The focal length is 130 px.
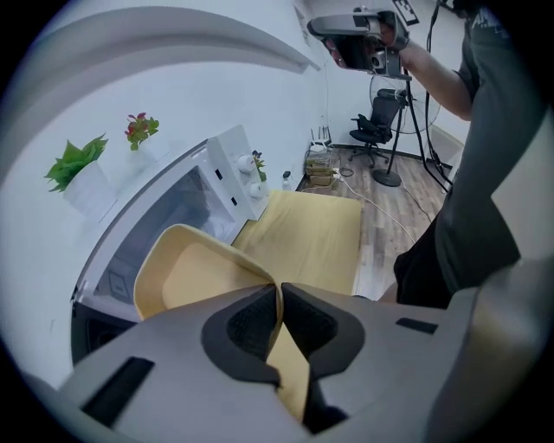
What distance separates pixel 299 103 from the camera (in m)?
1.16

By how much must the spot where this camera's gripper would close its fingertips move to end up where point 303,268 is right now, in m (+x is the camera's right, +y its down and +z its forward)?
(0.052, 0.059, 0.182)

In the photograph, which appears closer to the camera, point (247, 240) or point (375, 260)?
point (247, 240)

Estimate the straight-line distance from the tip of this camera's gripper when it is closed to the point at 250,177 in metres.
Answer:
0.28

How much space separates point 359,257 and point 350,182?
3.477 feet

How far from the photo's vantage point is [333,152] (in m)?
2.14

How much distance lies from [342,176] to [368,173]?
42.3 cm

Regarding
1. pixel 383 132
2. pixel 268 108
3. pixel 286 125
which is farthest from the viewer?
pixel 383 132

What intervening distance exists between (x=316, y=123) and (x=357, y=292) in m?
2.24

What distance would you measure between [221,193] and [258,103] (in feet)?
2.63

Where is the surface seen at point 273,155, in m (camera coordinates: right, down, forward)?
(-0.037, -0.520, 0.966)

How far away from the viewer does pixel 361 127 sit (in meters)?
1.63

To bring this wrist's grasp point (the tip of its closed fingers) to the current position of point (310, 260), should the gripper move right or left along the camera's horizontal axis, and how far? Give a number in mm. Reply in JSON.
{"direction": "right", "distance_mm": 70}

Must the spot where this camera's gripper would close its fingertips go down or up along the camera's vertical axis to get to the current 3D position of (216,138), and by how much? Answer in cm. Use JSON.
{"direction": "up", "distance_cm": 20.5}

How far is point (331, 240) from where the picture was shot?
1.040 feet

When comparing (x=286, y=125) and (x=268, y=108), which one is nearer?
(x=268, y=108)

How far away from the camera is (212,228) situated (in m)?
0.37

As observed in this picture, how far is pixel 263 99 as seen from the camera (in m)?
0.70

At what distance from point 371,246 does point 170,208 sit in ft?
4.48

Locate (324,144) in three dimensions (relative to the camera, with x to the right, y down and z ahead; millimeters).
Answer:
(617, -1027, 1538)

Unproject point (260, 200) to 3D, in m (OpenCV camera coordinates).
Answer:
(-0.051, -0.063, 0.390)

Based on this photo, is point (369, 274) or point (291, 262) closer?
point (291, 262)

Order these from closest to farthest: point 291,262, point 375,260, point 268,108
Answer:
point 291,262 → point 268,108 → point 375,260

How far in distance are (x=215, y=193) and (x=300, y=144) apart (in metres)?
1.46

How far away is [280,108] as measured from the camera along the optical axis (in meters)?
0.90

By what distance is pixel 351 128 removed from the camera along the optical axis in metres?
1.86

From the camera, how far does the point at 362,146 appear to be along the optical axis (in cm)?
201.5
